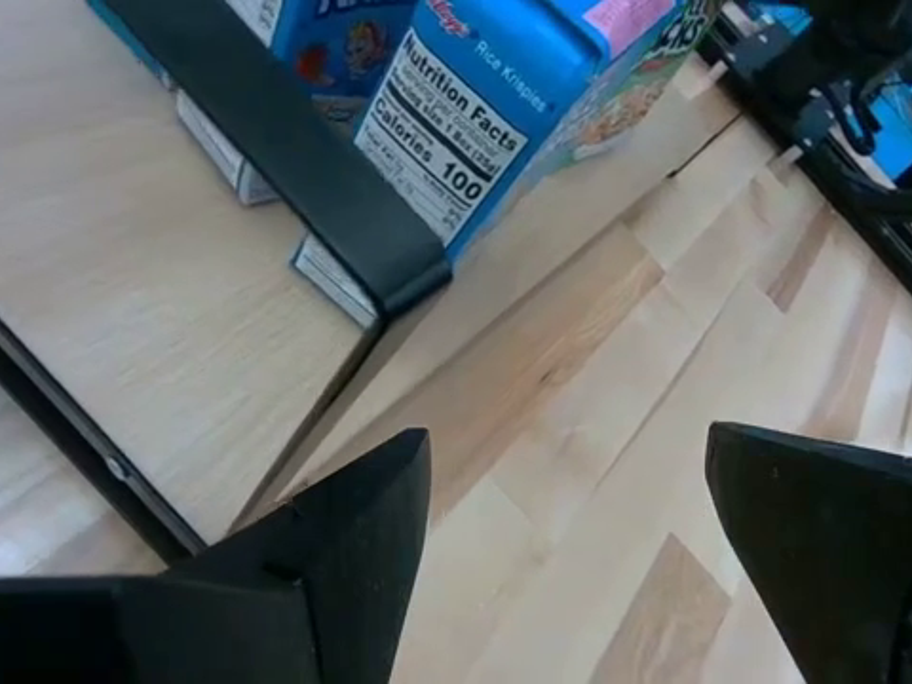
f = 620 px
(1) I'm the arm. In my wrist camera, how far is the blue cereal box near (508, 69) above or below where I'm pointing?
Solution: 65 mm up
(2) Along the direction of approach, how far does the blue cereal box near (508, 69) lie ahead of the tips?
Solution: 25 mm
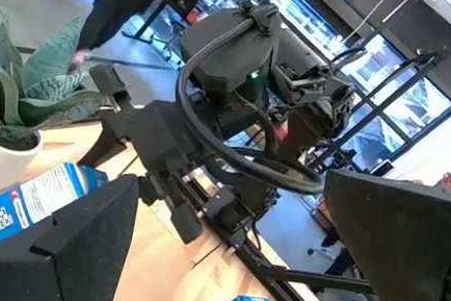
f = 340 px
(3) I'm the arm. In my wrist camera, how far is the box near (33, 199) above or below where I'm pointing?
Solution: 97 mm down
(4) Along the direction of approach, how far does the box near (33, 199) lie ahead of the tips?
Solution: 150 mm
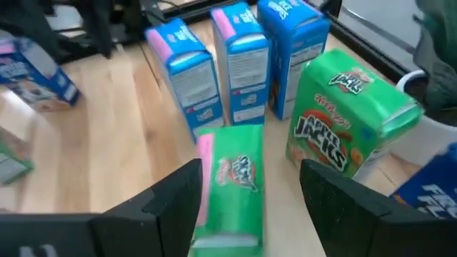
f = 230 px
(5) I'm the arm. In my wrist camera, how far is the blue cereal box near (241, 43) above or below where I'm pointing?
Solution: 56 mm up
(6) Along the direction of approach, how far does the blue cereal box near (241, 43) lie ahead of the tips?
Solution: 98 mm
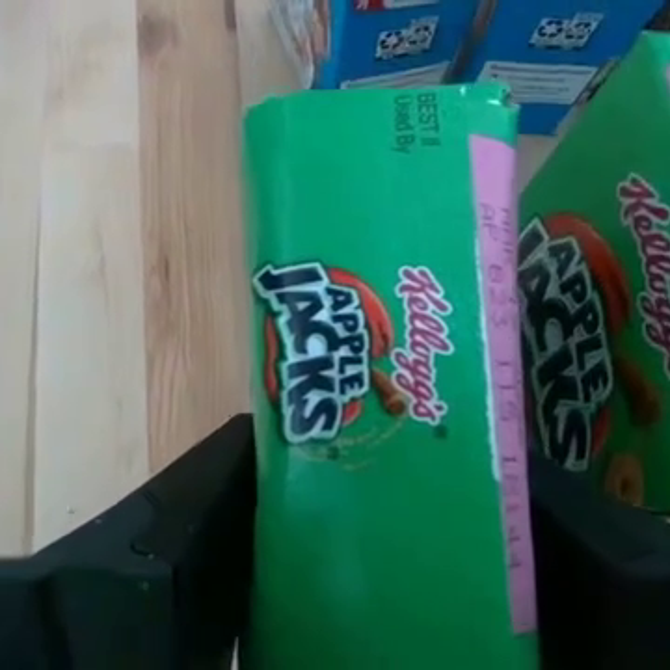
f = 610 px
(7) I'm the arm. In my wrist camera, how far is the blue cereal box near (361, 43) above or below where I'm pointing?
Solution: 74 mm up
(8) Along the direction of approach, how far does the blue cereal box near (361, 43) lie ahead of the tips?
Solution: 93 mm
